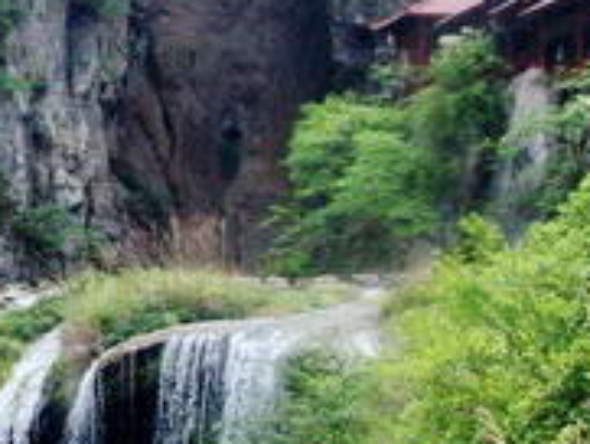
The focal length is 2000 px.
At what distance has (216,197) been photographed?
64.4m

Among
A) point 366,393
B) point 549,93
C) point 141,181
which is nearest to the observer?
point 366,393

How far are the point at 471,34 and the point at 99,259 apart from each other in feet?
49.6

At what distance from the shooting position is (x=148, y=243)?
194ft

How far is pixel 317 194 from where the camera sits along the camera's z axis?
53.9 metres

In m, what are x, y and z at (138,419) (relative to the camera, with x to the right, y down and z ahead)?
(-2.28, 2.89, 29.30)

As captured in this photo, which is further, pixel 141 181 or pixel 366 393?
pixel 141 181

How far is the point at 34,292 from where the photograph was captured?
40.7 m

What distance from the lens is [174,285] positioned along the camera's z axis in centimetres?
3201

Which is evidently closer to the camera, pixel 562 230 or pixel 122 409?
pixel 562 230

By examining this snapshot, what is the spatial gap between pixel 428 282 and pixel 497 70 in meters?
24.3

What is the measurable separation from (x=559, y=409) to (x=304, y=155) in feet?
115

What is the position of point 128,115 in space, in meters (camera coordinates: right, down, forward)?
(-5.26, -3.38, 63.59)

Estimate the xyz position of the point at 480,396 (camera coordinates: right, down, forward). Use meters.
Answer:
(1.34, 1.27, 14.88)

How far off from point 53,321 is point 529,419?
19.3 meters

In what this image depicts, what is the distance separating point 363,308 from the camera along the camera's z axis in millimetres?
28074

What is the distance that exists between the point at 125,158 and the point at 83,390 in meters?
33.4

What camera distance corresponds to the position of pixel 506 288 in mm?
16125

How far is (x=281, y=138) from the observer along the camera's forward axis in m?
64.8

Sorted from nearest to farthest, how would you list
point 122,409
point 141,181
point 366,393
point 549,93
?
point 366,393 → point 122,409 → point 549,93 → point 141,181

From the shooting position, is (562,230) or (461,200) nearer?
(562,230)

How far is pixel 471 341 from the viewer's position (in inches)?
592

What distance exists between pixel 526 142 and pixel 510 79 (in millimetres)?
4327
